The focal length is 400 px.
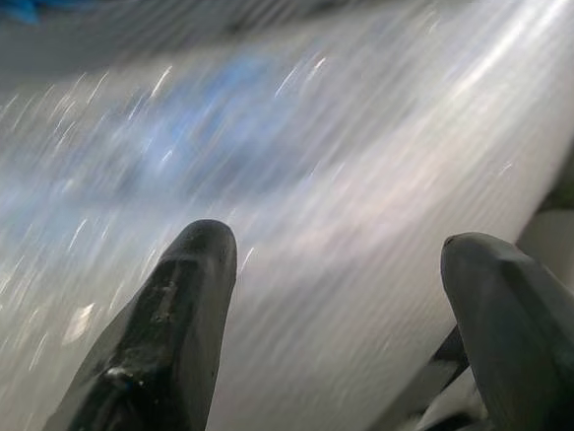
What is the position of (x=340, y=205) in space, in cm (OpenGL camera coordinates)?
(2.2, 0.4, -16.7)

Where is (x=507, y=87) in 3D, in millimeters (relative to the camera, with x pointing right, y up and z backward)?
(119, 69, -211)

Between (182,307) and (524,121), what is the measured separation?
0.228m

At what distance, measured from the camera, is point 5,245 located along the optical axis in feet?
0.437

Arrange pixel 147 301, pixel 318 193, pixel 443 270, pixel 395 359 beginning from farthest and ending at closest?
pixel 395 359
pixel 318 193
pixel 443 270
pixel 147 301

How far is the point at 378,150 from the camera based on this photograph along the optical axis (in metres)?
0.173

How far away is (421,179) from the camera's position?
0.186 metres

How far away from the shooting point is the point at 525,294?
68 millimetres

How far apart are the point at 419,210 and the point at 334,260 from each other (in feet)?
0.163

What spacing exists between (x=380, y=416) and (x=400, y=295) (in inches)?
3.25

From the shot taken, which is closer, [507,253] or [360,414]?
[507,253]

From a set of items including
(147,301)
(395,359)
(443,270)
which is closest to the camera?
(147,301)

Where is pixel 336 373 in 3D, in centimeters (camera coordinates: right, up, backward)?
(2.5, -7.9, -20.2)

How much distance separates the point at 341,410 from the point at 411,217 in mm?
109

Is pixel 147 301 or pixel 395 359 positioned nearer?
pixel 147 301

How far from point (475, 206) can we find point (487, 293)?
0.149 m

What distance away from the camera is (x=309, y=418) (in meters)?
0.203

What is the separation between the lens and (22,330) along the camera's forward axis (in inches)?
5.29

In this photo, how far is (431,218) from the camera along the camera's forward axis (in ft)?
0.641

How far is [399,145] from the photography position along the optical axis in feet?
0.585

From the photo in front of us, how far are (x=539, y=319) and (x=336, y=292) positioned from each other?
124 mm

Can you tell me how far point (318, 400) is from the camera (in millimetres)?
202

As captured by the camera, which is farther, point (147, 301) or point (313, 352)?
point (313, 352)
